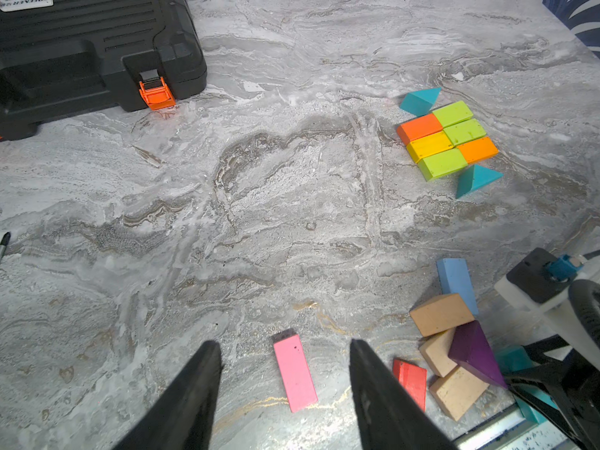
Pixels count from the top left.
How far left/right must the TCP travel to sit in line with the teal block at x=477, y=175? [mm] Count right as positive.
254

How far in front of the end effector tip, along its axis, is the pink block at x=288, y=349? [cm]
11.3

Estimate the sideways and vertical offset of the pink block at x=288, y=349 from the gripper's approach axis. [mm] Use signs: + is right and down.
2, 151

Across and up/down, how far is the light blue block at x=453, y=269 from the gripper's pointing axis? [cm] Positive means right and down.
20.0, 10.5

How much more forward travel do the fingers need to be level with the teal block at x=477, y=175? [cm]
25.5

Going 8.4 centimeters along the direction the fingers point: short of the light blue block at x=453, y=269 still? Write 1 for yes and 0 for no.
1

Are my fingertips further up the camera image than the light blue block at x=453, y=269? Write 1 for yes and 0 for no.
0

